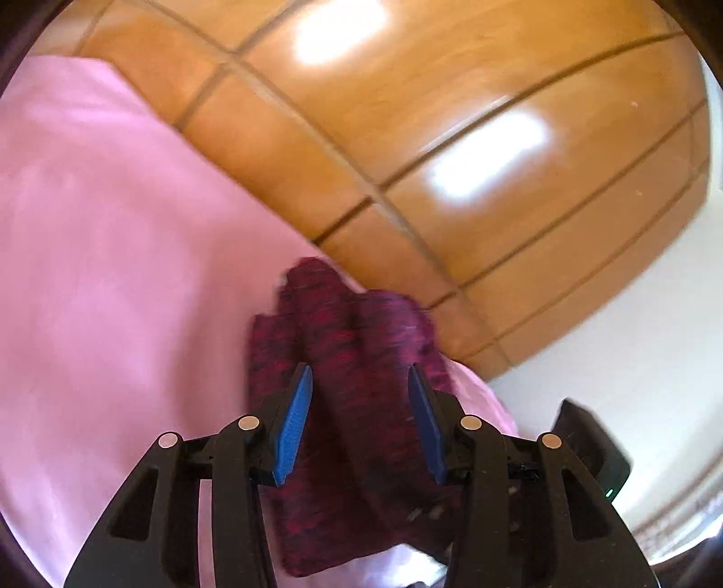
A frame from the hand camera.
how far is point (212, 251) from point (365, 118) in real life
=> 38.9 cm
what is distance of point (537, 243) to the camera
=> 71.5 cm
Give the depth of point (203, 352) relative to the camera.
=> 19.9 cm
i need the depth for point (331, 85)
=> 39.5 cm
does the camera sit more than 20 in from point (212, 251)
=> nope
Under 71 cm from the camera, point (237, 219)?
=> yep
